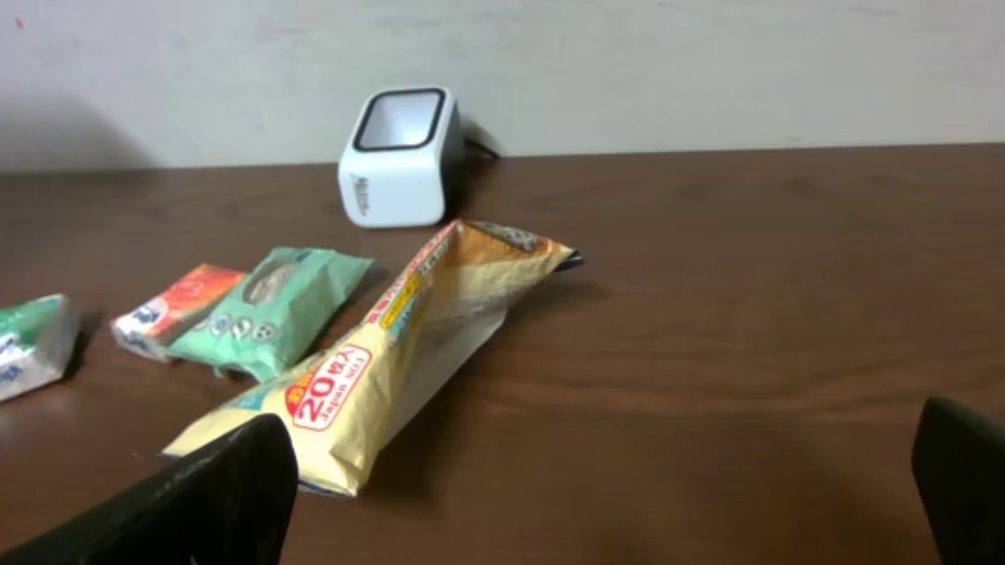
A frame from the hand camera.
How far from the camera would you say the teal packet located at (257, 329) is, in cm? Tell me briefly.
Around 35.9 cm.
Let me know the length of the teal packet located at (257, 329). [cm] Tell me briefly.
close to 10.2 cm
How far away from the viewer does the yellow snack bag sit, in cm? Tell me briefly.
Depth: 24.8 cm.
